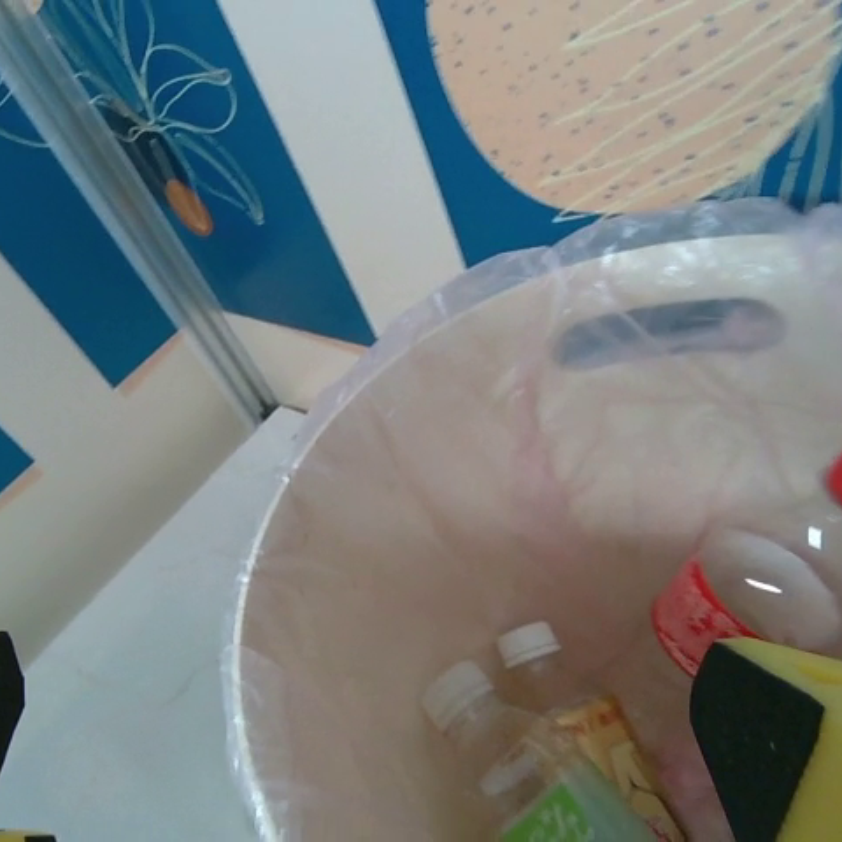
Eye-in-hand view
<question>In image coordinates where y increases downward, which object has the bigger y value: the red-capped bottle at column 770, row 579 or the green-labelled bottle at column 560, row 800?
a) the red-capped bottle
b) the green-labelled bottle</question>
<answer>b</answer>
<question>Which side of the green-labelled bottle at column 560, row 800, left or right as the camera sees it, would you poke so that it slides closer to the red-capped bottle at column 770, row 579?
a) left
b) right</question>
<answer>a</answer>
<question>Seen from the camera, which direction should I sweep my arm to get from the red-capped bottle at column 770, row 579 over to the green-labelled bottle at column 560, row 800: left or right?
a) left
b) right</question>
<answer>a</answer>
